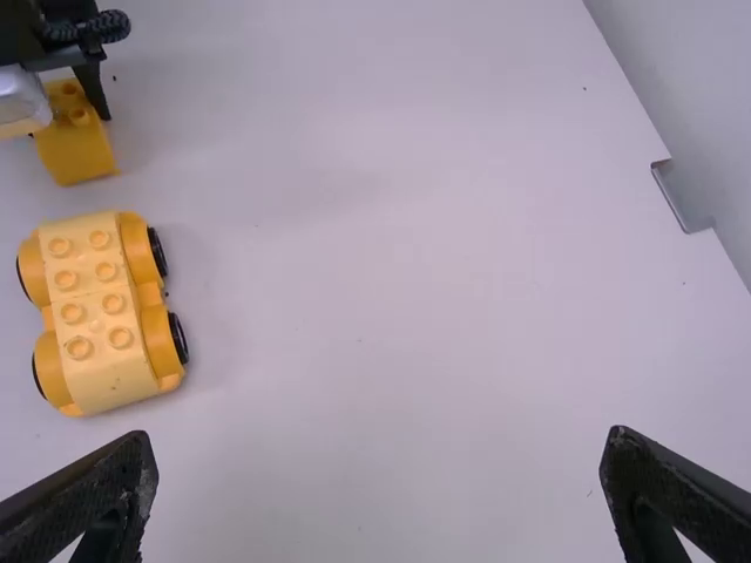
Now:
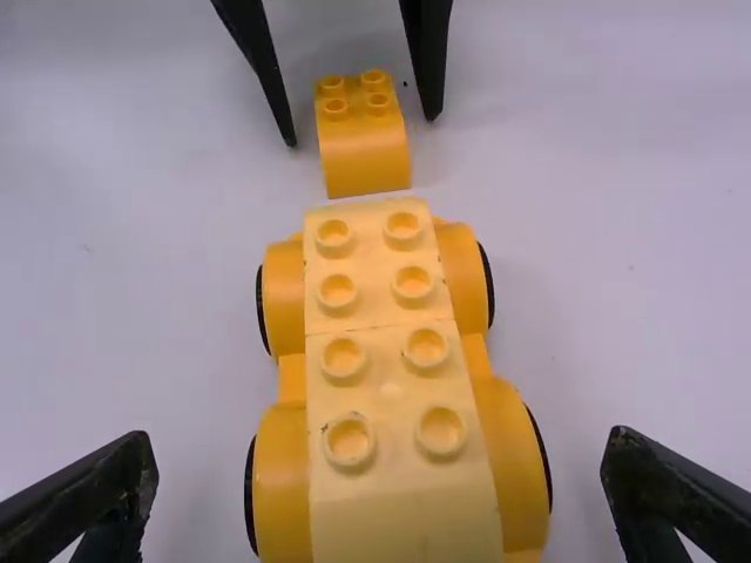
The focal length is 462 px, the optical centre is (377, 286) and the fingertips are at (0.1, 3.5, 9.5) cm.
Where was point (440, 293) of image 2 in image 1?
[120, 272]
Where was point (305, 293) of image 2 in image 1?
[46, 280]
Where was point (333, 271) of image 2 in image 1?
[60, 269]
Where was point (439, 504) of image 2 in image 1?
[122, 365]
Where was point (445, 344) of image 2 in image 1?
[120, 299]
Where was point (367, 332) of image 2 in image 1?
[84, 297]
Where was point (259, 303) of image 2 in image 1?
[20, 278]
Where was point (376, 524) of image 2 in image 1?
[95, 377]
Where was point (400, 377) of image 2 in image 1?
[101, 317]
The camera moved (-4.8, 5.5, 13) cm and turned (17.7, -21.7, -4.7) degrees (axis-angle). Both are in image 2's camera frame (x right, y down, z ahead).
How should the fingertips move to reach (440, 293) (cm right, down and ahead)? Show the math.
Match in image 1: (120, 272)
Lens distortion: small
Corrected for the turn = (120, 272) rotated by (-17.7, 21.7, 4.7) degrees = (310, 400)
Shift in x = 310 − 440 = -130 px
Pixels from centre = 310 − 377 = -67 px
Depth = (focal length × move right − pixels from centre × move ahead) / shift = (462 × (-4.8) − (-67) × 13) / (-130) = (-2217.6 − (-871)) / (-130) = -1346.6 / (-130) = 10.4 cm
Right of the camera = (x − centre x) × depth / focal length = (440 − 377) × 10.4 / 462 = 1.4 cm
Down from the camera = (y − centre y) × depth / focal length = (293 − 286) × 10.4 / 462 = 0.2 cm
Offset = (right, down, depth) − fingertips = (1.4, 0.2, 10.4) − (0.1, 3.5, 9.5) = (1.3, -3.3, 0.9) cm
Would closing now pinch that exact spot? no
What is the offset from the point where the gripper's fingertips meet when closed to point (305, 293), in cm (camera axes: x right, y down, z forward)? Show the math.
Match in image 1: (46, 280)
Lens distortion: small
Corrected for the turn = (46, 280) rotated by (-17.7, 21.7, 4.7) degrees = (253, 400)
Shift in y = 400 − 293 = 107 px
Pixels from centre = 400 − 286 = 114 px
Depth = (focal length × move down − pixels from centre × move ahead) / shift = (462 × 5.5 − 114 × 13) / 107 = (2541 − 1482) / 107 = 1059 / 107 = 9.9 cm
Right of the camera = (x − centre x) × depth / focal length = (305 − 377) × 9.9 / 462 = -1.5 cm
Down from the camera = (y − centre y) × depth / focal length = (293 − 286) × 9.9 / 462 = 0.1 cm
Offset = (right, down, depth) − fingertips = (-1.5, 0.1, 9.9) − (0.1, 3.5, 9.5) = (-1.6, -3.4, 0.4) cm
Would closing now pinch that exact spot? no
